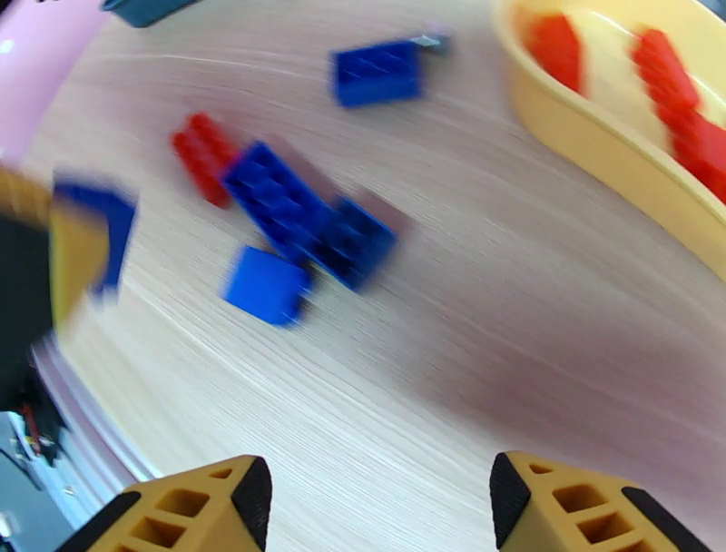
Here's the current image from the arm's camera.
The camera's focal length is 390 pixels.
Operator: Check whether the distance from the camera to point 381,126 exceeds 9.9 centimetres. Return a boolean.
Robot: true
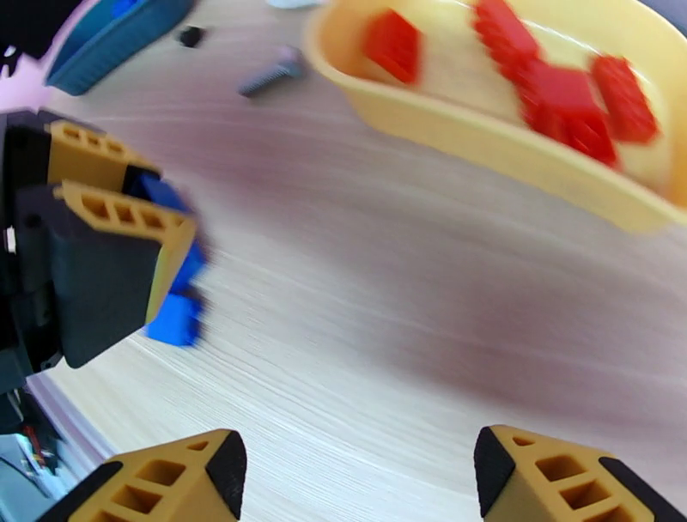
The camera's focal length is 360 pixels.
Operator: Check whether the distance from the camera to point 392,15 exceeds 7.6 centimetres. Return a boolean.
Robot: true
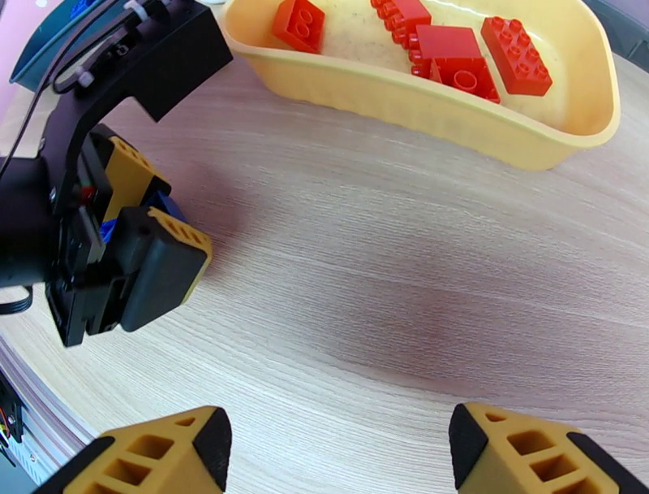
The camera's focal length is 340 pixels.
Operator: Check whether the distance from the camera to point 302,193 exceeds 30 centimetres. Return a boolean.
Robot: false
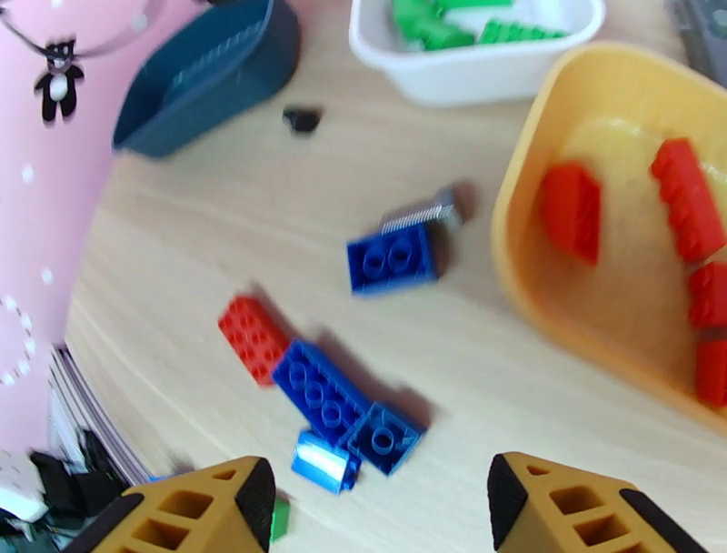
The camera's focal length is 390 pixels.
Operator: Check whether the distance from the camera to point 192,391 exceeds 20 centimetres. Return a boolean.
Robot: true
